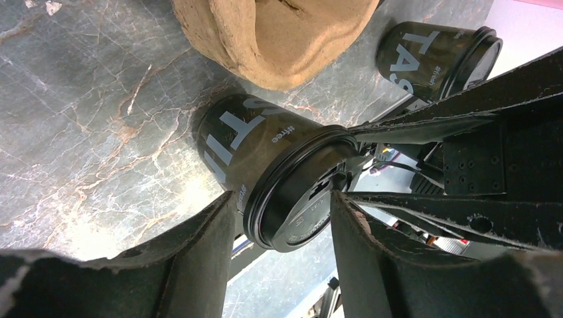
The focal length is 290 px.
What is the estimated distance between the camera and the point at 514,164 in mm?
149

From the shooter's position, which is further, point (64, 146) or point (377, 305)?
point (64, 146)

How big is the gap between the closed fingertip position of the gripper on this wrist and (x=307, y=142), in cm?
3.1

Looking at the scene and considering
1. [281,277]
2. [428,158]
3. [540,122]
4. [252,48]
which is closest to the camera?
[252,48]

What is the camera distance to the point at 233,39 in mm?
107

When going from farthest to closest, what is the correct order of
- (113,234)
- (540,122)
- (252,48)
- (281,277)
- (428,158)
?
(281,277) > (428,158) > (113,234) > (540,122) > (252,48)

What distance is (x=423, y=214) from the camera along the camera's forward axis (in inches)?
6.19

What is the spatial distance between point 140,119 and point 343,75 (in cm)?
21.0

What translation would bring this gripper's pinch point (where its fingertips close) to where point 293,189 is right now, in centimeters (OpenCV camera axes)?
(0.6, -0.3, 0.1)

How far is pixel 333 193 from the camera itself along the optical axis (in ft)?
0.453

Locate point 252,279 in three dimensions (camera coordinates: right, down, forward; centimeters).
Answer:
(-4.9, 17.5, 41.8)

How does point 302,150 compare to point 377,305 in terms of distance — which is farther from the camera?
point 302,150

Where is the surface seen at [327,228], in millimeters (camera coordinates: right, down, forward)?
(77, 128, 531)

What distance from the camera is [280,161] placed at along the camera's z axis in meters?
0.150

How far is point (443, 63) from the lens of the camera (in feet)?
0.879

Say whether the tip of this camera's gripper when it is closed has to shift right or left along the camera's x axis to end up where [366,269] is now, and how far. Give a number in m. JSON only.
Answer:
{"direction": "right", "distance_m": 0.025}

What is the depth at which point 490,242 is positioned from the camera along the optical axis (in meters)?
0.145

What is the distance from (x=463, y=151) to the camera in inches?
7.06

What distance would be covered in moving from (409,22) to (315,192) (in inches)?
10.11

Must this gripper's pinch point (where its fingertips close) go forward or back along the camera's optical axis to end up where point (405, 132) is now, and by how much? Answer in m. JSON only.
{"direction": "forward", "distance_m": 0.025}

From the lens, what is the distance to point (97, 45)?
0.145 m

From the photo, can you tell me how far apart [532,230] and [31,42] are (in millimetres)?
235

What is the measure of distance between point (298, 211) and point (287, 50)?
84 mm

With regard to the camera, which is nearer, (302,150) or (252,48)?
(252,48)

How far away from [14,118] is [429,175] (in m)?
0.436

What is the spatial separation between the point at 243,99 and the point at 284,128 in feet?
0.187

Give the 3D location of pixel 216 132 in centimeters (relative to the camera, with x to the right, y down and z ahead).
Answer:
(-4.8, -1.9, 19.7)
